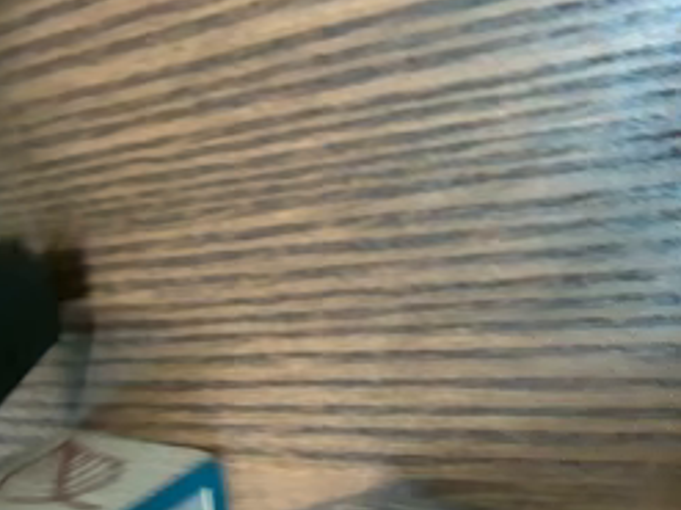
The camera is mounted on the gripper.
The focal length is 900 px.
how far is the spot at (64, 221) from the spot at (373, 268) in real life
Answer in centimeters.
Looks like 5 cm.
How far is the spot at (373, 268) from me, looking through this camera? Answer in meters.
Around 0.10 m.
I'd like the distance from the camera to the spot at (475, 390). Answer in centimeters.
10 cm.
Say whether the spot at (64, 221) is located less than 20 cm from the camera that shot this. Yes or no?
Yes.
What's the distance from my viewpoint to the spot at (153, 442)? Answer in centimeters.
I'd say 13 cm.
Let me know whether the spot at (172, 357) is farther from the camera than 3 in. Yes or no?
Yes.
